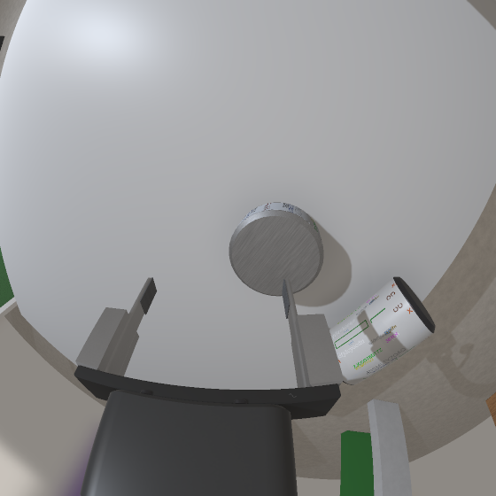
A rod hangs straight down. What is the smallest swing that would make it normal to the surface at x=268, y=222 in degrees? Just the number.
0
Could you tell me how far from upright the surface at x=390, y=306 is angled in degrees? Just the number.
22
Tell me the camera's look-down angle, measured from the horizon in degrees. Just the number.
63
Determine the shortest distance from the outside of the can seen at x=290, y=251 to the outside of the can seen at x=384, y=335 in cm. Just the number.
6.2
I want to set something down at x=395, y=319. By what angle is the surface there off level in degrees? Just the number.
47
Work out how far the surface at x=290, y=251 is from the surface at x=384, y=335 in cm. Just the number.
11.7
